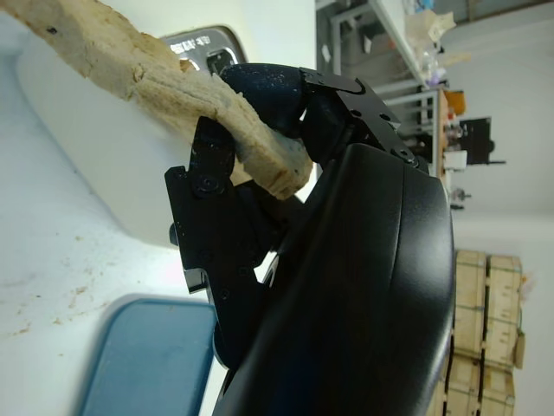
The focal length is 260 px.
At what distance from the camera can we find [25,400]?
22.4 cm

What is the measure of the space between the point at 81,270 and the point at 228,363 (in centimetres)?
26.9

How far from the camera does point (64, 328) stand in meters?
0.252

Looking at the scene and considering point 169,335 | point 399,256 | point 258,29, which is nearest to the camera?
point 399,256

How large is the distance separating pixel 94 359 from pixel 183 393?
0.147 meters

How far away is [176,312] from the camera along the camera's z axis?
0.350 m

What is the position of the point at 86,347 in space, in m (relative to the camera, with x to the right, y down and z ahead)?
(-0.189, 0.146, 0.266)

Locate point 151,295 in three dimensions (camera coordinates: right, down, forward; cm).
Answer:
(-14.6, 11.2, 32.2)

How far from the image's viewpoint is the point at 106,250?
282 mm

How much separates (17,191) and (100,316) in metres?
0.147

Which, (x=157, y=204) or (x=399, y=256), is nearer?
(x=399, y=256)

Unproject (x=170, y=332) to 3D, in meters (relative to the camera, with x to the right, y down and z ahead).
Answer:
(-0.131, 0.167, 0.343)

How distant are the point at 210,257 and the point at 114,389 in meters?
0.327

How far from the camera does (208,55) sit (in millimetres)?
190

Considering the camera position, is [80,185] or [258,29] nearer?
[80,185]

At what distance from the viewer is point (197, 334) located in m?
0.379

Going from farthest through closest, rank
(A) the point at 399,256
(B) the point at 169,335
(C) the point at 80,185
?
(B) the point at 169,335, (C) the point at 80,185, (A) the point at 399,256

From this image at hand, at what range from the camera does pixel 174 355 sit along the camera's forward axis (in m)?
0.348

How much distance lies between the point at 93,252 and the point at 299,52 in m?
0.562

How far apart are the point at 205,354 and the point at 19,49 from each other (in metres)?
0.414

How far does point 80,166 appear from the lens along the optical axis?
0.253 metres

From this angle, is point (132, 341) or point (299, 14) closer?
point (132, 341)

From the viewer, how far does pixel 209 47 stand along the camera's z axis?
0.189 meters
